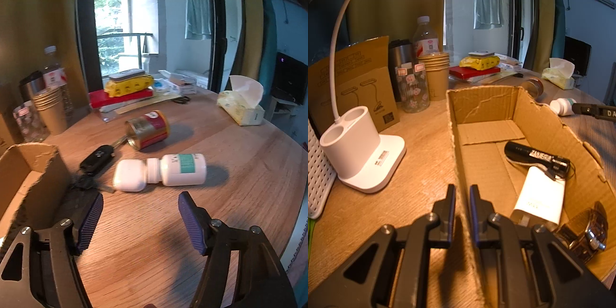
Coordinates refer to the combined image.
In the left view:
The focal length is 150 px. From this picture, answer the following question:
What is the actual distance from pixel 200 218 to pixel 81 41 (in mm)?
589

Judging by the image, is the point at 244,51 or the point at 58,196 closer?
the point at 58,196

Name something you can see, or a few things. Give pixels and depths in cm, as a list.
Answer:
- white pill bottle [180, 169]: 17.7 cm
- tissue pack [240, 109]: 30.1 cm
- red book [119, 98]: 37.0 cm
- black car key [97, 158]: 22.2 cm
- white earbud case [129, 175]: 19.1 cm
- box [31, 166]: 20.1 cm

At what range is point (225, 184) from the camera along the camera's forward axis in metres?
0.202

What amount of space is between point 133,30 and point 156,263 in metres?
2.501

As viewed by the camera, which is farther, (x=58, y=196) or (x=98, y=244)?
(x=58, y=196)

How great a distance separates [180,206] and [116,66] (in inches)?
95.54

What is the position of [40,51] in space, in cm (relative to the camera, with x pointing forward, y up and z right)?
(23.9, 29.5, -30.8)

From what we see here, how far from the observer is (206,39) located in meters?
1.224

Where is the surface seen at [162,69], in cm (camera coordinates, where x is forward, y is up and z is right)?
(202.3, 132.2, 16.6)

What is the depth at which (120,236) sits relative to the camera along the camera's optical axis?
0.147 metres

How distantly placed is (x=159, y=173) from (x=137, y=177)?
2.9cm

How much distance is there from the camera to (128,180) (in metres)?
0.186

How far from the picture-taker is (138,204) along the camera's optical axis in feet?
0.594

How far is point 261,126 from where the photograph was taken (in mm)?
329

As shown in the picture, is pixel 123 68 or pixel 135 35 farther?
pixel 123 68

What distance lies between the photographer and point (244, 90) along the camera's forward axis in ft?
1.014

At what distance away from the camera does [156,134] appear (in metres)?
0.239
